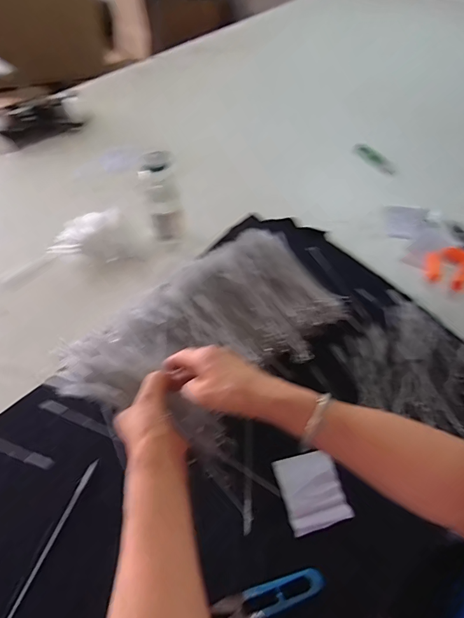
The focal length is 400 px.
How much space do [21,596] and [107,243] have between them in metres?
0.492

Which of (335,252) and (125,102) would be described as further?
(125,102)

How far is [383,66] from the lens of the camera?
1198mm

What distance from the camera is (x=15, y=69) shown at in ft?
5.211

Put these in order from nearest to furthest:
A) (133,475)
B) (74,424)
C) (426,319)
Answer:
(133,475)
(74,424)
(426,319)

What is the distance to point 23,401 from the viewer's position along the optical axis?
0.517 m

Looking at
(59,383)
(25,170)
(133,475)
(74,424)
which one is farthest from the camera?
(25,170)

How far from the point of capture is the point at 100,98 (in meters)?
0.870

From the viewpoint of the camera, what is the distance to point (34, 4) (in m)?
1.467

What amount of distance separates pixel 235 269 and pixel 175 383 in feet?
0.662

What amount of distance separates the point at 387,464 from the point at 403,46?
4.023ft

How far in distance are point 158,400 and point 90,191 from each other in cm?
48.7

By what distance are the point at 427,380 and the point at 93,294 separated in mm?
511

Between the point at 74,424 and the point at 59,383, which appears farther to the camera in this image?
the point at 74,424

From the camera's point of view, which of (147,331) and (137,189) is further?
(137,189)

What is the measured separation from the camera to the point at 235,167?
2.549 ft

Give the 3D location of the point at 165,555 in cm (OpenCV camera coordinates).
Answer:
(-5.3, 19.6, 32.1)

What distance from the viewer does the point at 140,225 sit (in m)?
0.701

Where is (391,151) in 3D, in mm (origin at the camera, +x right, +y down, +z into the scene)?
(531, -528, 1306)

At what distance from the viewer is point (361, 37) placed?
1194mm

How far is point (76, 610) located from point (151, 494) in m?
0.184

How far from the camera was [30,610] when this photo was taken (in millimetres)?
400

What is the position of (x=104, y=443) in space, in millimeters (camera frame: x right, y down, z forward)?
(-157, 165, 491)
